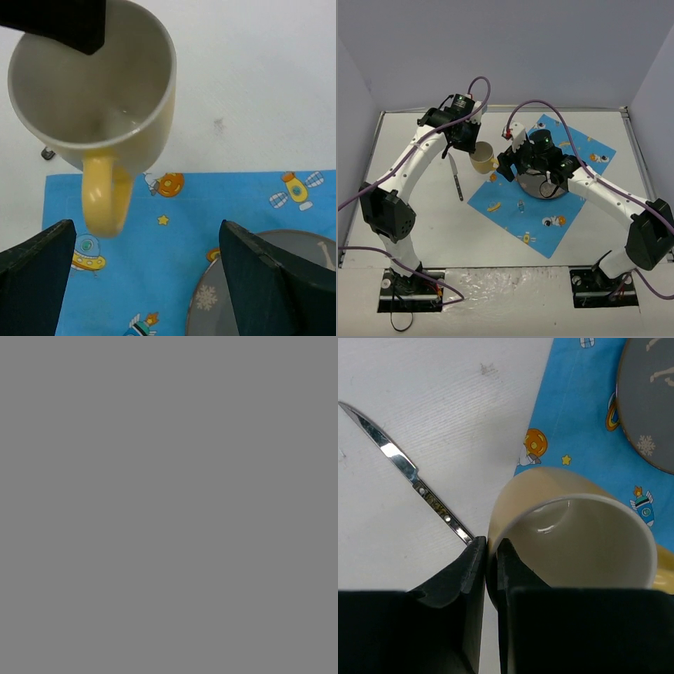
In this image, the plate @ (334, 255) sits on the gripper's right.
From the viewpoint of this photo, the plate @ (334, 255) is thirty-one centimetres away.
